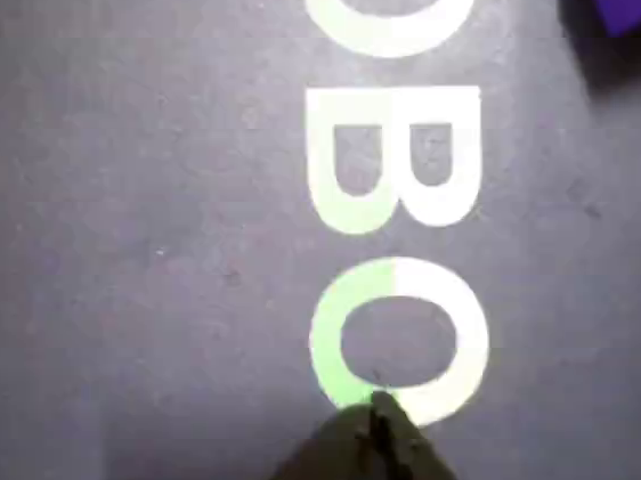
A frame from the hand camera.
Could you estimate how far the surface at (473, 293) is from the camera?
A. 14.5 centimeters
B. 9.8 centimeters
B
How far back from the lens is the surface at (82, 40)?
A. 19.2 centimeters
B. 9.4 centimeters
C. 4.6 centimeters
B
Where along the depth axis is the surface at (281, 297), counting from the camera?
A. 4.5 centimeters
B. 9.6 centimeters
B
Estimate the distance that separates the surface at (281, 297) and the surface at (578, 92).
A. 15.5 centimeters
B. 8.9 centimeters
B
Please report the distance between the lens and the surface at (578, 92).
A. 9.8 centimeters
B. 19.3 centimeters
A
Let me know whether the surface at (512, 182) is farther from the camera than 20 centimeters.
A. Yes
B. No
B
